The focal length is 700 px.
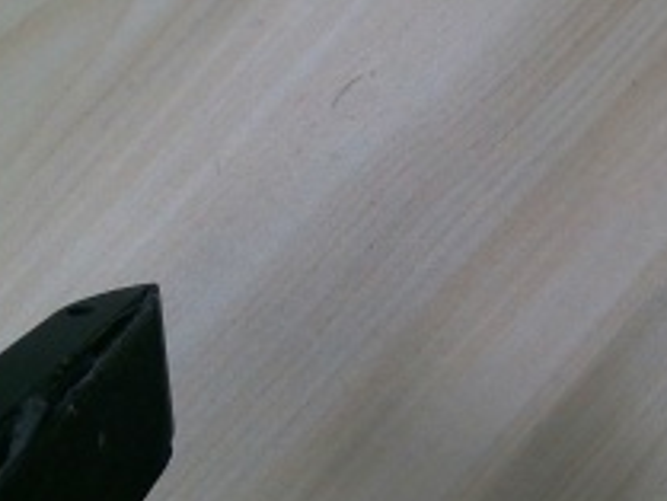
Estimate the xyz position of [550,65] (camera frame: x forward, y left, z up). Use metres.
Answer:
(0.149, -0.048, 0.041)

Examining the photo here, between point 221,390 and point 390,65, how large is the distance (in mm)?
79

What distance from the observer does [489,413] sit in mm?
131

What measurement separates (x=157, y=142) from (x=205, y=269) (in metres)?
0.032

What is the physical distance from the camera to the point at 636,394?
5.02 inches

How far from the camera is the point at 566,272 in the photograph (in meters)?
0.136

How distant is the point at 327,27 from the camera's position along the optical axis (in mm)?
160

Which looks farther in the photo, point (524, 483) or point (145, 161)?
point (145, 161)

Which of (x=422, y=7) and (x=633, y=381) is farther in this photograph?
(x=422, y=7)

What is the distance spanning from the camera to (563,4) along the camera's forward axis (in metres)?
0.152

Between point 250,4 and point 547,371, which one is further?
point 250,4

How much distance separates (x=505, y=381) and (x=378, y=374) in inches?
1.00

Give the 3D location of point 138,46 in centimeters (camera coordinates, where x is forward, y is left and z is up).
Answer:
(16.7, 4.4, 4.6)

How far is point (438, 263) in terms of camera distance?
0.141 meters

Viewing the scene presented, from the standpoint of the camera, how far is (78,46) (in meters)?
0.169

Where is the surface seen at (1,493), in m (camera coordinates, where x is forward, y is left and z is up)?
(0.063, 0.028, -0.021)

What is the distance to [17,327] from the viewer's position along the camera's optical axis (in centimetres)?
15.3

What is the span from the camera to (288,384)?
0.140m

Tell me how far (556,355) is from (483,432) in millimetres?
21

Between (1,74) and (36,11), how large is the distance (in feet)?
0.057
